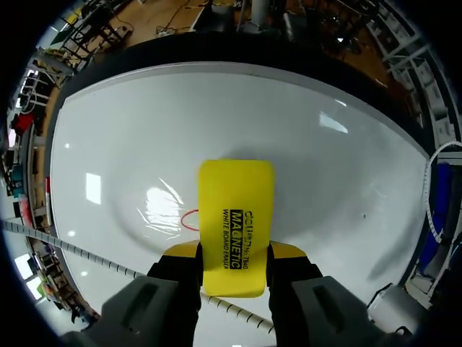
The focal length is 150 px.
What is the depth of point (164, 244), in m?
0.13
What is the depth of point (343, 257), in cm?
13.0
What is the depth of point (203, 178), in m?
0.10
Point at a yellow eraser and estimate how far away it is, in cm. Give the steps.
Position in the image: (236, 188)
Endpoints: (199, 228), (270, 228)
Span in the image = 270 - 199 = 71 px
Physical span ≈ 4.8 cm
Distance from the camera = focal length × physical span / span in the image = 150 × 4.8 / 71 = 10.1 cm
